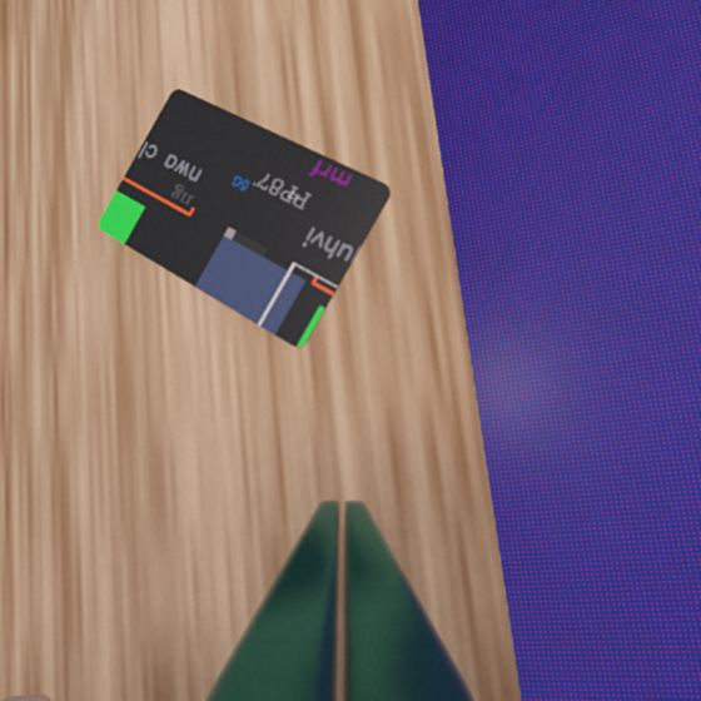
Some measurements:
What distance is the point at (51, 11) from the camera at in mm? Roughly is fine.

189mm

what depth is the card near (244, 214) at
I need it in mm. Roughly is fine.

157mm

Who's farther from the camera here, the point at (222, 542) or the point at (458, 254)?

The point at (458, 254)

What is the depth separation between the point at (363, 443) and the point at (532, 286), the farther of the two in mm? Roughly is fine.

821mm

